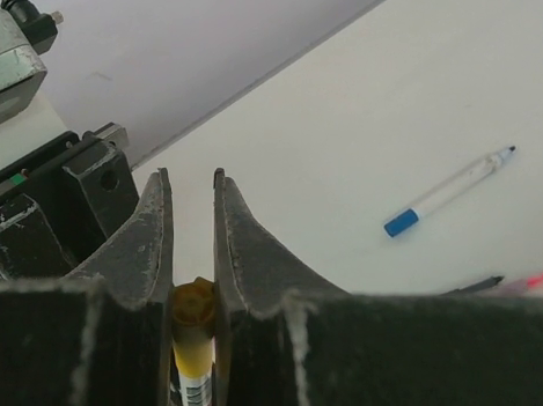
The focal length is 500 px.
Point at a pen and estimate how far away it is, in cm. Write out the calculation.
Pixel: (490, 163)
Endpoints: (387, 231), (514, 146)
Span in the image = sqrt((514 - 387)^2 + (231 - 146)^2) = 153 px
Real span ≈ 16.5 cm
Depth = focal length * real span / span in the image = 500 * 16.5 / 153 = 53.9 cm
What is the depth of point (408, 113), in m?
0.601
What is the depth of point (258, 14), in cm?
77.9
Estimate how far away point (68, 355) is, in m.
0.031
